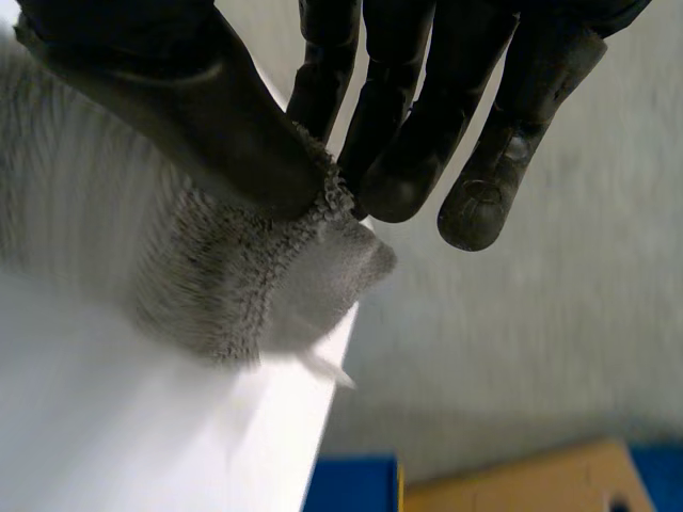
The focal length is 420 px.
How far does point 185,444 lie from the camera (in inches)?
9.08

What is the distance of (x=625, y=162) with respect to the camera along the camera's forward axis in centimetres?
54.5

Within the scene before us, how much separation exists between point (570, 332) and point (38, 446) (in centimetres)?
71.0

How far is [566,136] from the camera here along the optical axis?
0.545 metres

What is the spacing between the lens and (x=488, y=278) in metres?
0.660

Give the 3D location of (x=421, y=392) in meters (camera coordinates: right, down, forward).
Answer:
(0.158, 0.266, 0.798)

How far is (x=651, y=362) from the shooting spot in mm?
672

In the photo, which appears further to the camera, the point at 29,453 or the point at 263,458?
the point at 263,458

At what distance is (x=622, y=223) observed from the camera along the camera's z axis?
1.905 ft

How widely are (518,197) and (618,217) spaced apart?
0.138 meters

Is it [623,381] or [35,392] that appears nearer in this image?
[35,392]

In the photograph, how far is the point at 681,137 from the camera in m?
0.521

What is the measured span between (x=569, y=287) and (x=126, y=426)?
2.072 feet

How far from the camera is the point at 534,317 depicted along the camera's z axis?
676 millimetres

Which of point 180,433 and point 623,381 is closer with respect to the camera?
point 180,433

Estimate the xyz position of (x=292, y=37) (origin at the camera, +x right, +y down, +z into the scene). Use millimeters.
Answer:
(-59, -284, 554)

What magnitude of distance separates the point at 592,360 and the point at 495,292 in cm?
20.7
